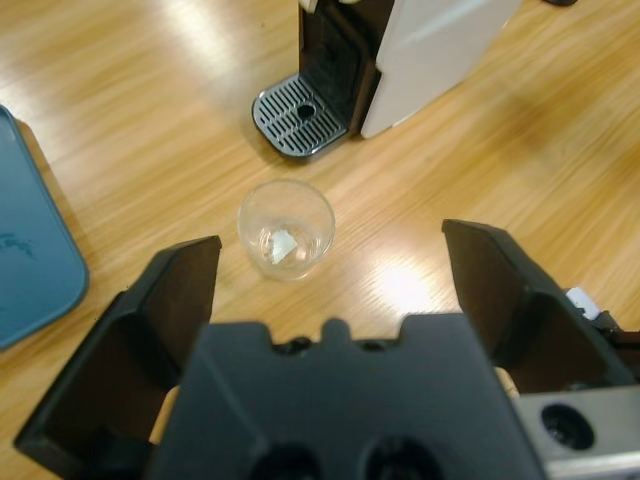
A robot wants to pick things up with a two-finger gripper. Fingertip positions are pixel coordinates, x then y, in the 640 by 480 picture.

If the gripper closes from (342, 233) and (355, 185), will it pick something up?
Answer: No

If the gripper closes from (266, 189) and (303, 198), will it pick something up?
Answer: No

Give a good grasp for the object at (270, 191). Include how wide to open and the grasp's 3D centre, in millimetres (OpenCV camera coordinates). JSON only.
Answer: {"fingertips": [[283, 176], [285, 211]], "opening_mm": 33, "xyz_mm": [-37, -57, 257]}

